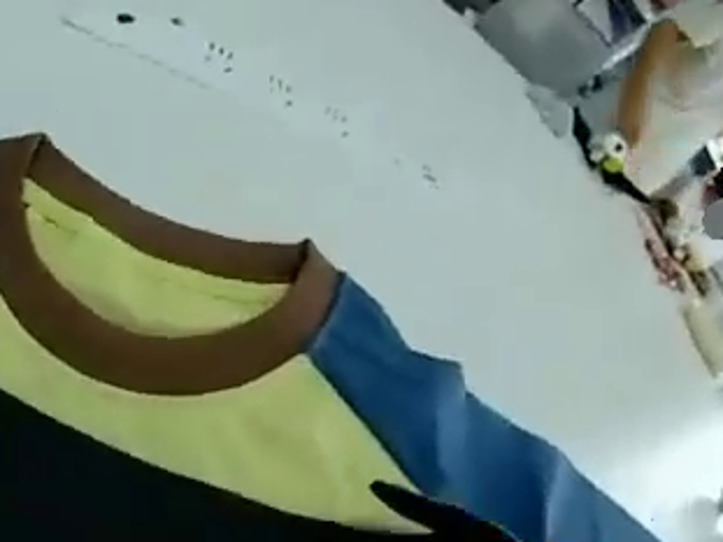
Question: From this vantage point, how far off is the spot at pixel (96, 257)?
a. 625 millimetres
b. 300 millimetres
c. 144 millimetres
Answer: c

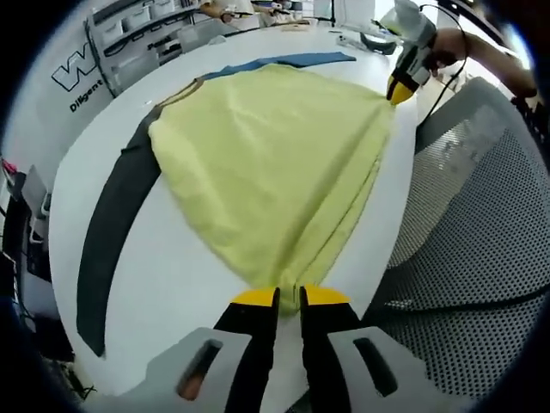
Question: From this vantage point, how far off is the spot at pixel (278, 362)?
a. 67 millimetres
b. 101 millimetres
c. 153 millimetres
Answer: b

